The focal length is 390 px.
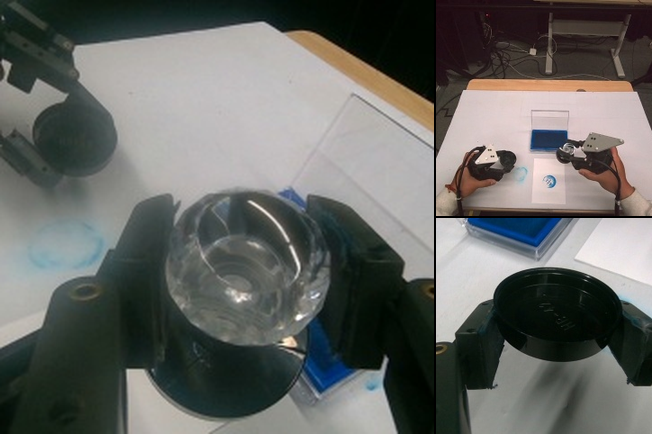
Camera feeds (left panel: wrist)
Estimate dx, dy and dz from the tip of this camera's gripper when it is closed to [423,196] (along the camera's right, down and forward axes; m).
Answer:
(0.120, -0.019, 0.130)

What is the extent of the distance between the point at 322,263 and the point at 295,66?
0.47 meters

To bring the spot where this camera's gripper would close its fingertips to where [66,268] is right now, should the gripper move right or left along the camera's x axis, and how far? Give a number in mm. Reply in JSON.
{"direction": "left", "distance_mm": 104}

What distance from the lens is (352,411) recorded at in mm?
212

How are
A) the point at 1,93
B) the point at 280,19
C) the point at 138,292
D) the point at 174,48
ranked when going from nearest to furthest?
the point at 138,292 < the point at 1,93 < the point at 174,48 < the point at 280,19

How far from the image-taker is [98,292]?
0.226ft

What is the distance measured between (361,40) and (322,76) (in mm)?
1083

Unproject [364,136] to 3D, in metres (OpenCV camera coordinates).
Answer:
(0.099, -0.054, 0.266)

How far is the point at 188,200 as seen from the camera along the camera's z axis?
31.1 centimetres

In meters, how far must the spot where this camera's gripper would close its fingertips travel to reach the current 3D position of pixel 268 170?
0.24

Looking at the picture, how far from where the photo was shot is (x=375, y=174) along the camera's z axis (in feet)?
0.86

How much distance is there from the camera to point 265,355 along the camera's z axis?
0.10 meters

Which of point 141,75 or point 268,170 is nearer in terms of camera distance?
point 268,170

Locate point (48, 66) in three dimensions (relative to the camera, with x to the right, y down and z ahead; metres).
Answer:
(-0.115, -0.103, 0.264)

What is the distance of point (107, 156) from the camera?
0.838 ft

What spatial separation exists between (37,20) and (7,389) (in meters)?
0.27

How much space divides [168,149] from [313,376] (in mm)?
226

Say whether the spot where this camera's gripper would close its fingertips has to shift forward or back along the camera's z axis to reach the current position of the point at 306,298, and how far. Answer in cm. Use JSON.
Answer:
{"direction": "back", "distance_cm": 3.2}

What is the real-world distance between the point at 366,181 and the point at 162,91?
0.25 m

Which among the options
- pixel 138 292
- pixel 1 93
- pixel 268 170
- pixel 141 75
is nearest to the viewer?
pixel 138 292

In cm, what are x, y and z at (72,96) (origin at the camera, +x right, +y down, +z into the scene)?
(-10.1, -8.4, 27.2)

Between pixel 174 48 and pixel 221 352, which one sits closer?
pixel 221 352

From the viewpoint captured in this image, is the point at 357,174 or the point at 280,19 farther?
the point at 280,19

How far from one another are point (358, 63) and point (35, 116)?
1.480ft

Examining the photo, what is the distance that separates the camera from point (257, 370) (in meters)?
0.09

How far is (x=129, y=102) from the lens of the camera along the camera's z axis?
15.68 inches

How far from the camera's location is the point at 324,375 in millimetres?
208
